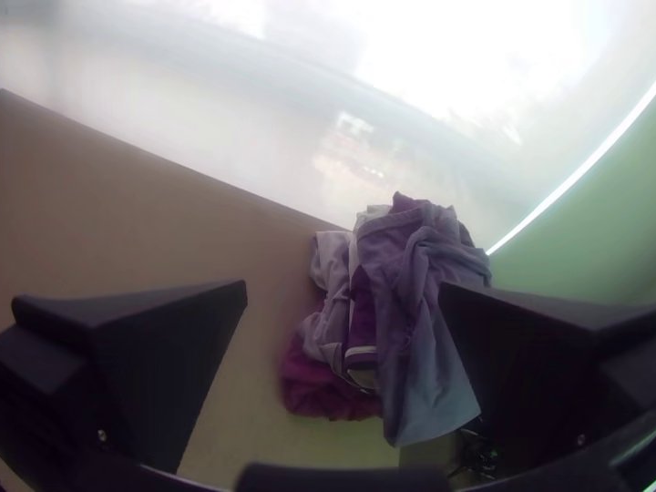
Input: Pixel <372, 56> is how far from the camera?
Output: Approximately 18.3 inches.
Input: What's the z-distance of pixel <425, 150> from the camera?
Output: Approximately 23.8 inches.
Input: Could you estimate how far pixel <260, 446> is from the camera?
Output: Approximately 14.5 inches.
